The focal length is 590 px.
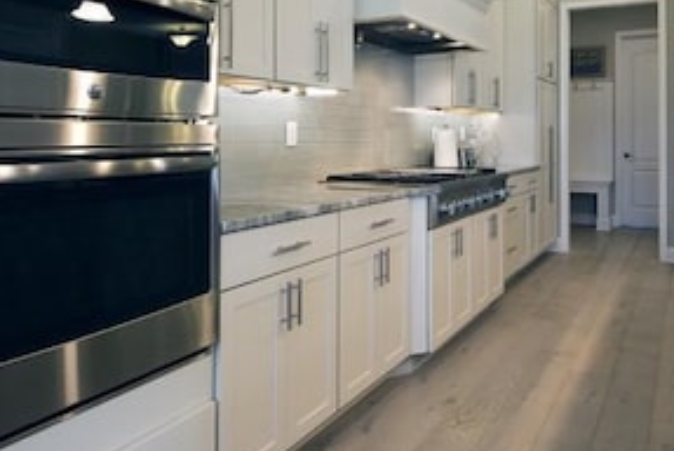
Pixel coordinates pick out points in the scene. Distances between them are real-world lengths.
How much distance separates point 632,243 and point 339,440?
4711 mm

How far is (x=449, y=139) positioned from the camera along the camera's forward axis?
3.85 m

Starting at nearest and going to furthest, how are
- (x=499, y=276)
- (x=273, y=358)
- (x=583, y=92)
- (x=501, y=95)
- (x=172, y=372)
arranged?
1. (x=172, y=372)
2. (x=273, y=358)
3. (x=499, y=276)
4. (x=501, y=95)
5. (x=583, y=92)

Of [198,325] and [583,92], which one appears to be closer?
[198,325]

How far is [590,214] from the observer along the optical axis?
708 centimetres

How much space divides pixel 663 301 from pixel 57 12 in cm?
392

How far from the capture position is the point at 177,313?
1567 millimetres

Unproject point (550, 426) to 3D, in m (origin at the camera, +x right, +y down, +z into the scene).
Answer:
(0.84, 0.75, 2.31)

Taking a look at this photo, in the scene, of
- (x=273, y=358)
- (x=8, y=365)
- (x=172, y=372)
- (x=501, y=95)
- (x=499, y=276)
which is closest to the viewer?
(x=8, y=365)

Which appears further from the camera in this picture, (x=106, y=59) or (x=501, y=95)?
(x=501, y=95)

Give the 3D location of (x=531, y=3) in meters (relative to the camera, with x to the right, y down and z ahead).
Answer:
(1.64, -1.86, 4.50)

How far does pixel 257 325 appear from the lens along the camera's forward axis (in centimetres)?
185

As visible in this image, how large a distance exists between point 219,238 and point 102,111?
1.59ft

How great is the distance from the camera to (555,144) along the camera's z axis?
16.6 ft

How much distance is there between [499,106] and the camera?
455 cm

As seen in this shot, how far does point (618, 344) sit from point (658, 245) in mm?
2863

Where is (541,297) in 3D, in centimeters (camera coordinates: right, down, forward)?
(144, 47, 401)

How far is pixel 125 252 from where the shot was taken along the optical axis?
144cm

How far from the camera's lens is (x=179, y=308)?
1573 mm

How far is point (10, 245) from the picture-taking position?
1.22 metres

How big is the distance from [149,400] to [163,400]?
0.04 metres

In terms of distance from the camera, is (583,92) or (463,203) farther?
(583,92)

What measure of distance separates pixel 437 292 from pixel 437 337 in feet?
0.69
